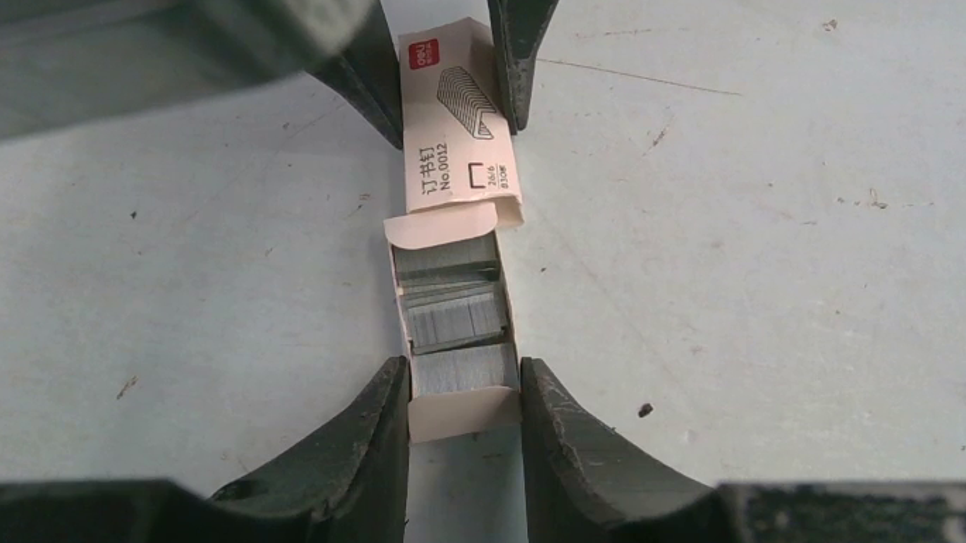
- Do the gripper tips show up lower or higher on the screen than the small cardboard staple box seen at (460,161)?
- lower
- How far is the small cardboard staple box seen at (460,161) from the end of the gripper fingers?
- around 2.1 inches
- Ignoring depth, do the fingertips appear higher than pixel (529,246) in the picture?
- no
